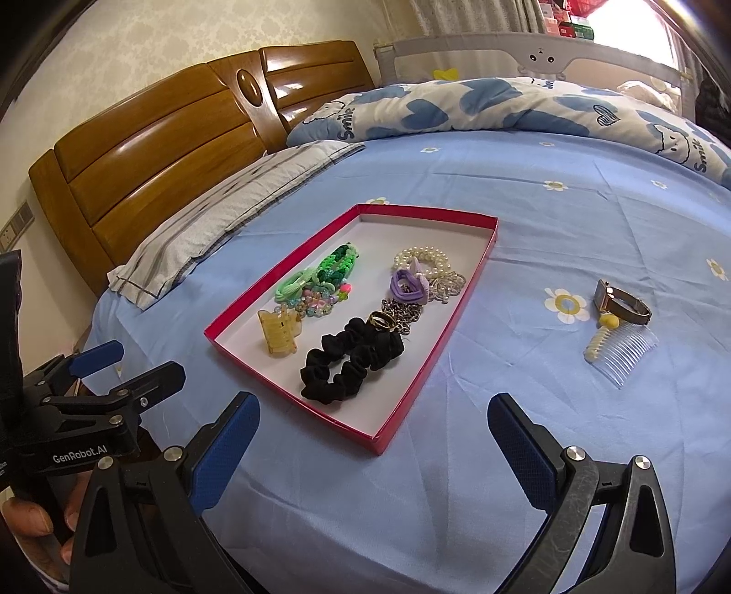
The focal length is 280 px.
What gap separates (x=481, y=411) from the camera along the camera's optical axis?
16.7 centimetres

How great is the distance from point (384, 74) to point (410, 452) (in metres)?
1.930

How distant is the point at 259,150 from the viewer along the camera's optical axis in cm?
89.6

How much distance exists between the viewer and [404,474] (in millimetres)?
148

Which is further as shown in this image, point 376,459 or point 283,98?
point 283,98

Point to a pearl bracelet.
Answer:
(423, 258)

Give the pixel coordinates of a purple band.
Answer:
(409, 286)

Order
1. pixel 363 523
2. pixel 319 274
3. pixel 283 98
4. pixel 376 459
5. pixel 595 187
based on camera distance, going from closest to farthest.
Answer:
pixel 363 523 → pixel 376 459 → pixel 319 274 → pixel 595 187 → pixel 283 98

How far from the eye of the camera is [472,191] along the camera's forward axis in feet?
1.332

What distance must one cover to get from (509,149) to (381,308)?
0.570 m

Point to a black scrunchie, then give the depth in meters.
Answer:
(352,361), 0.194 meters

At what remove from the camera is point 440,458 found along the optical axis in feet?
0.495

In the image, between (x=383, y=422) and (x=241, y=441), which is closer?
(x=241, y=441)

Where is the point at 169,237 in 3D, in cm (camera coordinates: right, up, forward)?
(-42.3, 15.9, 46.1)

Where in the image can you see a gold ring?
(383,320)

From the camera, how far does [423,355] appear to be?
213mm

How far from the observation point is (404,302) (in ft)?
0.780

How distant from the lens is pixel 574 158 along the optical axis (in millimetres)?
449

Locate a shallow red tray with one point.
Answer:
[475,270]

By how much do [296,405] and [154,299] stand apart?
1.338 ft

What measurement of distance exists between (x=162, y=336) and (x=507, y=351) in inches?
16.35

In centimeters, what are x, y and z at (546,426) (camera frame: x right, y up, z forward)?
(11.3, -7.2, 14.6)

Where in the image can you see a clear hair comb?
(626,354)
